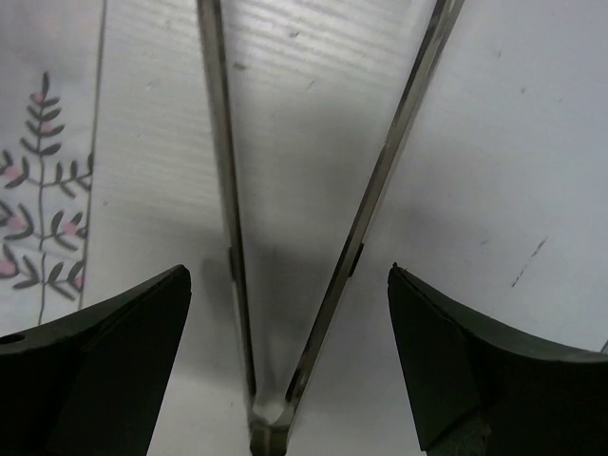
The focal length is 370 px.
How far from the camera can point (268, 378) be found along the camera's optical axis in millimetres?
183

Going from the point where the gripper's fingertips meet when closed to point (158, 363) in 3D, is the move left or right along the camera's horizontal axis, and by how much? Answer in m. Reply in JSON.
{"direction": "left", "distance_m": 0.040}

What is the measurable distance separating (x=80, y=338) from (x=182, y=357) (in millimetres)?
109

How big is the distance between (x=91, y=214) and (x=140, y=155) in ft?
0.112

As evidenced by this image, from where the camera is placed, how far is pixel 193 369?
0.182 meters

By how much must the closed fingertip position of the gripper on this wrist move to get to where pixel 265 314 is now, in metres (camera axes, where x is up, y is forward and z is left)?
(-0.021, 0.021, 0.011)

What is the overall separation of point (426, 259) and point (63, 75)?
0.522 feet

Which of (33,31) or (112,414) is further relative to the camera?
(33,31)

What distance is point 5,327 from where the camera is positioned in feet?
0.569

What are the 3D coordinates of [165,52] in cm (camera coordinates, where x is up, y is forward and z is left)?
(6.5, 13.2, 5.0)

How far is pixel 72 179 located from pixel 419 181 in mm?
139

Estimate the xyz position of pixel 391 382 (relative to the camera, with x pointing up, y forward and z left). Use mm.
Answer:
(-74, 183, -43)

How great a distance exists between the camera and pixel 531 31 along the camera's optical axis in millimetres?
129

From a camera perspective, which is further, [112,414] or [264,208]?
[264,208]

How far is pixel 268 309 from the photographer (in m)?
0.169

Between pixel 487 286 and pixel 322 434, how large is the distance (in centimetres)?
11.4

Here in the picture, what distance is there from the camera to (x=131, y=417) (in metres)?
0.101

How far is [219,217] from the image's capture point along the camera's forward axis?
15.4 centimetres

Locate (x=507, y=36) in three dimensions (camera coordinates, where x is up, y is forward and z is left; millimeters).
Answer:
(69, 129, -71)

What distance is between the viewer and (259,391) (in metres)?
0.186

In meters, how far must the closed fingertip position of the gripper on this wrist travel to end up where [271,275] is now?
0.016

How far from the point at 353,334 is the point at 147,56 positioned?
0.468 feet

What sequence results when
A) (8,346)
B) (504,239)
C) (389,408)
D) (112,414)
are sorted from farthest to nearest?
(389,408), (504,239), (112,414), (8,346)

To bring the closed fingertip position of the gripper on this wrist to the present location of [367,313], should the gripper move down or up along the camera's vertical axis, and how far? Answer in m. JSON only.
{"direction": "down", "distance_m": 0.020}

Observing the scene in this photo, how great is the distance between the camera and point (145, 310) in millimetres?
109

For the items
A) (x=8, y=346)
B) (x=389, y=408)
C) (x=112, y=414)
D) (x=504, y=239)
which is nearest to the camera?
(x=8, y=346)

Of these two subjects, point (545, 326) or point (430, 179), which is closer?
point (430, 179)
